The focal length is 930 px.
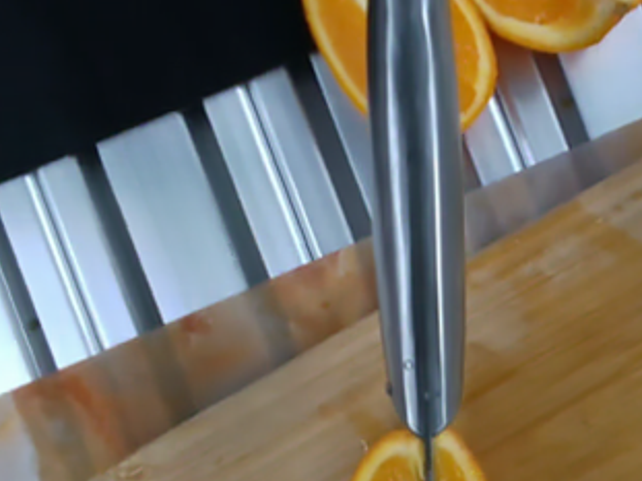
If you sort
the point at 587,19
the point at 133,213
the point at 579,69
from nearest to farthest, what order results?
the point at 587,19
the point at 579,69
the point at 133,213

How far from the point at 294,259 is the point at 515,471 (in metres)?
0.104

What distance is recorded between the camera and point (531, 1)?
29.4 centimetres

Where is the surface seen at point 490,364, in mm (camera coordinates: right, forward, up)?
(54, 295, -40)

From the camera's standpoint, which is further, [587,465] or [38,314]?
[38,314]

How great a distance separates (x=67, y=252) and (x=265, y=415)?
0.305ft

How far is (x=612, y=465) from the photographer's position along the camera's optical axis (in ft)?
0.940

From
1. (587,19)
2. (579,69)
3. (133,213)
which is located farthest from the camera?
(133,213)

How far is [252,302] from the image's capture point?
32.5 centimetres

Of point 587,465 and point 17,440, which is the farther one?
point 17,440

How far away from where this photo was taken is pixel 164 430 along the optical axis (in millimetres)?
328

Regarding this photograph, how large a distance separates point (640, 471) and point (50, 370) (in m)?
0.204

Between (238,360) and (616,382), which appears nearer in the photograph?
(616,382)

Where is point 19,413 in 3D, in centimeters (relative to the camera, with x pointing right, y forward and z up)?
(-10.3, 33.8, -6.0)

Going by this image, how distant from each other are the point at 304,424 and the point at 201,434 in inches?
1.34

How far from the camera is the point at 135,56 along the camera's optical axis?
0.336 m

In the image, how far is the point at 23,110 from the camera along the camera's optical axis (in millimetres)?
342

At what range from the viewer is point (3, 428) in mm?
339

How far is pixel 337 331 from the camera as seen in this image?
0.319 meters

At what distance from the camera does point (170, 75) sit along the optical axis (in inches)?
13.13

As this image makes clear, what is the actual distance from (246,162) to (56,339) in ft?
0.297

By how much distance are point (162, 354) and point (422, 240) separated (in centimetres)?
19.0

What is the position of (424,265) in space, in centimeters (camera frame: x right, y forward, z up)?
(1.8, 15.9, -0.4)
